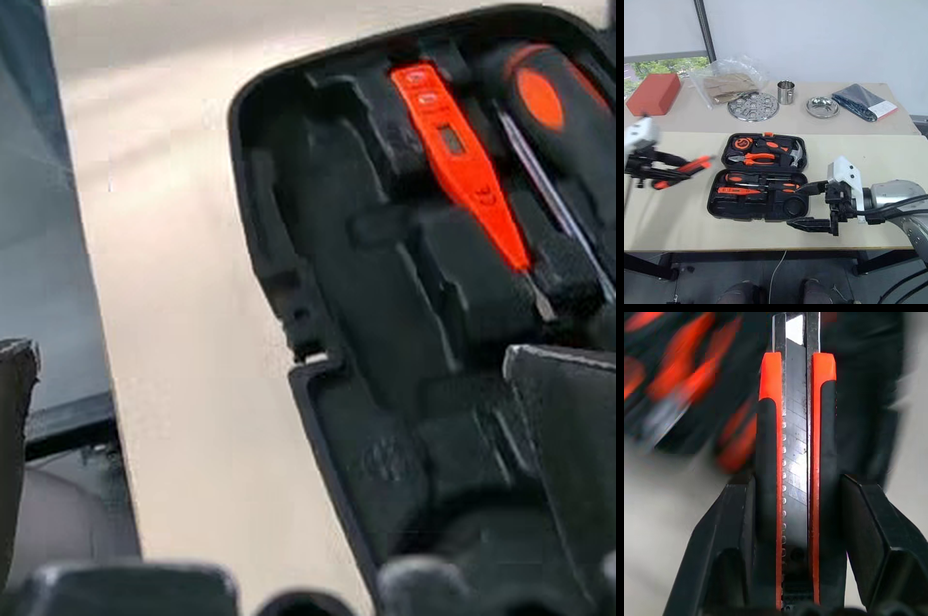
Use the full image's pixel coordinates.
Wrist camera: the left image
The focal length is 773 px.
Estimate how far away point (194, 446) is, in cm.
23.0
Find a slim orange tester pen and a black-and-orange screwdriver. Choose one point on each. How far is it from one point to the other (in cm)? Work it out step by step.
Slim orange tester pen: at (455, 154), depth ≈ 25.8 cm
Black-and-orange screwdriver: at (592, 144), depth ≈ 24.7 cm
Gap in the image plane ≈ 4.1 cm
Depth gap = 25.8 - 24.7 = 1.1 cm
Total distance = sqrt(gap in the image plane^2 + depth gap^2) = sqrt(4.1^2 + 1.1^2) = 4.2 cm
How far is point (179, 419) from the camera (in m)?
0.236
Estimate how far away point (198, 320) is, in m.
0.257
